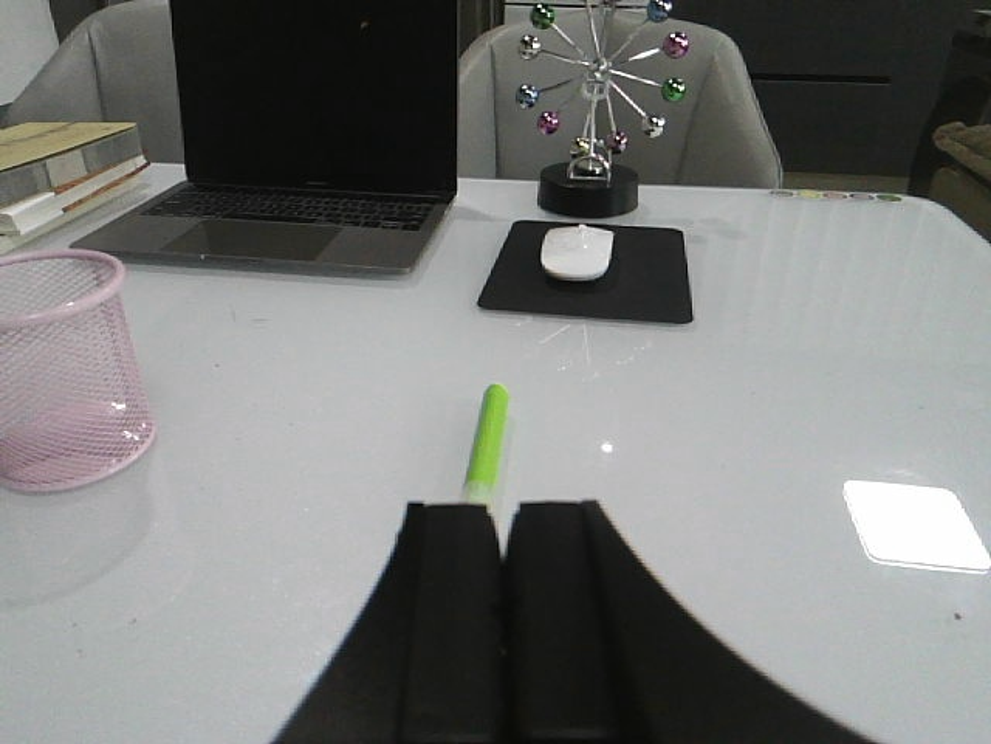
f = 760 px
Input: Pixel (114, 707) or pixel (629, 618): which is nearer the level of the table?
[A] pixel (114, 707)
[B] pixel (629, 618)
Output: A
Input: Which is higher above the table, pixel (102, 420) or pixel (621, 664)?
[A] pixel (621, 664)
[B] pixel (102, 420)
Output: A
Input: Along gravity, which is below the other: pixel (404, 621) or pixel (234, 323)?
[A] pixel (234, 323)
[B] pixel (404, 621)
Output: A
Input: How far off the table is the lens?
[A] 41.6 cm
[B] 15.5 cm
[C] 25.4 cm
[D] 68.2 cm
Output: C
